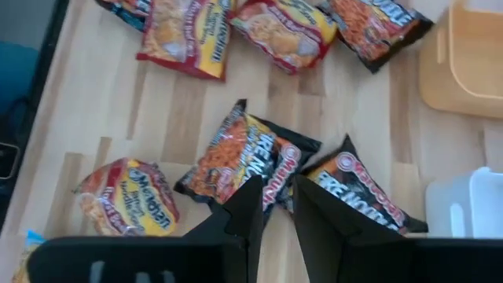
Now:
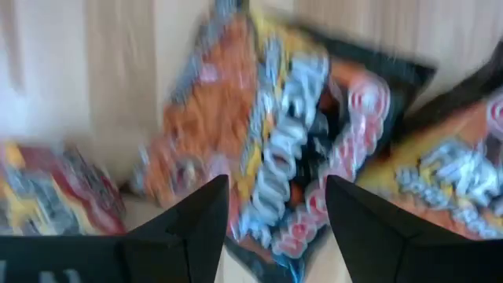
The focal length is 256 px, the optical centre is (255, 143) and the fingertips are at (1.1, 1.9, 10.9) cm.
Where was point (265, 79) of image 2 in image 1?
[249, 139]
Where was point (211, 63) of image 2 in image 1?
[228, 131]
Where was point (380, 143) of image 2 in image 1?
[296, 170]
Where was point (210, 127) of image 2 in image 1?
[225, 157]
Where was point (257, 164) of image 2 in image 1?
[242, 173]
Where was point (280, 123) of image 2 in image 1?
[253, 157]
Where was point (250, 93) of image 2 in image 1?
[242, 145]
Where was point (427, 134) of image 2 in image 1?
[315, 169]
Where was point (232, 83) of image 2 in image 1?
[235, 140]
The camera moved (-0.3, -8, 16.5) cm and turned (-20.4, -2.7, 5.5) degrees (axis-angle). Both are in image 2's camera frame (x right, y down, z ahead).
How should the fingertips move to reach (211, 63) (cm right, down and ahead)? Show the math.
Match in image 1: (228, 131)
Lens distortion: small
Corrected for the turn = (228, 131) rotated by (20.4, 2.7, -5.5) degrees = (233, 37)
Shift in y = 37 - 63 = -26 px
Pixels from centre = 37 - 143 = -106 px
Depth = (focal length × move down - pixels from centre × move ahead) / shift = (256 × (-8) - (-106) × 16.5) / (-26) = (-2048 - (-1749)) / (-26) = -299 / (-26) = 11.5 cm
Right of the camera = (x - centre x) × depth / focal length = (211 - 255) × 11.5 / 256 = -2.0 cm
Down from the camera = (y - centre y) × depth / focal length = (63 - 143) × 11.5 / 256 = -3.6 cm
From the fingertips = (right, down, depth) - fingertips = (-2.0, -3.6, 11.5) - (1.1, 1.9, 10.9) = (-3.1, -5.5, 0.6) cm
Would the fingertips close on that exact spot? no
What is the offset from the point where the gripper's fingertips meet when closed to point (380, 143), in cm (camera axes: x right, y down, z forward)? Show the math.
Match in image 1: (296, 170)
Lens distortion: small
Corrected for the turn = (296, 170) rotated by (20.4, 2.7, -5.5) degrees = (308, 72)
Shift in x = 308 - 380 = -72 px
Pixels from centre = 308 - 255 = 53 px
Depth = (focal length × move right - pixels from centre × move ahead) / shift = (256 × (-0.3) - 53 × 16.5) / (-72) = (-76.8 - 874.5) / (-72) = -951.3 / (-72) = 13.2 cm
Right of the camera = (x - centre x) × depth / focal length = (380 - 255) × 13.2 / 256 = 6.4 cm
Down from the camera = (y - centre y) × depth / focal length = (143 - 143) × 13.2 / 256 = 0.0 cm
From the fingertips = (right, down, depth) - fingertips = (6.4, 0.0, 13.2) - (1.1, 1.9, 10.9) = (5.3, -1.9, 2.3) cm
Would the fingertips close on that exact spot? no
